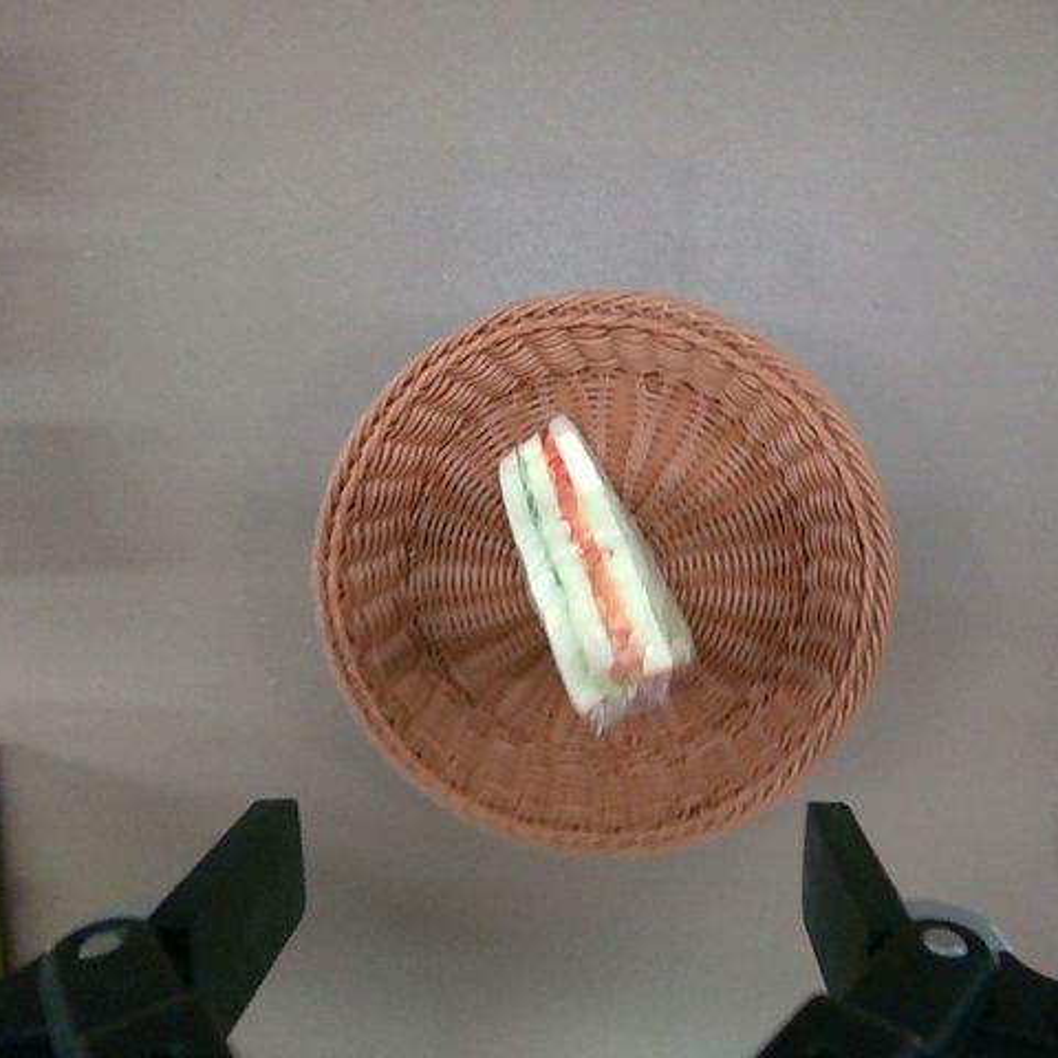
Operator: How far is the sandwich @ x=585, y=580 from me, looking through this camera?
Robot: 386 millimetres
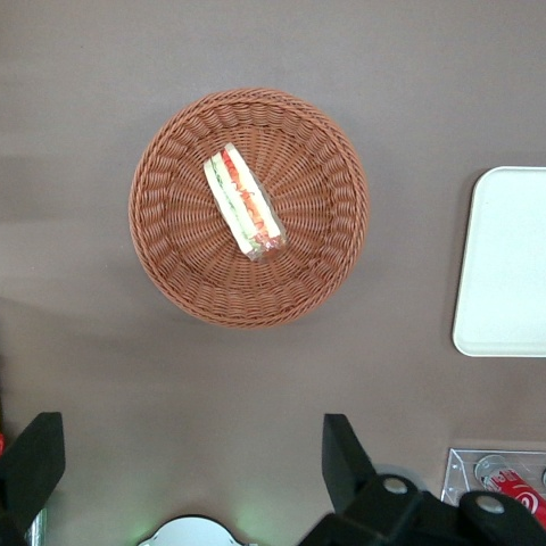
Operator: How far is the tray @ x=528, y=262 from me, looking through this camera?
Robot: 605 millimetres
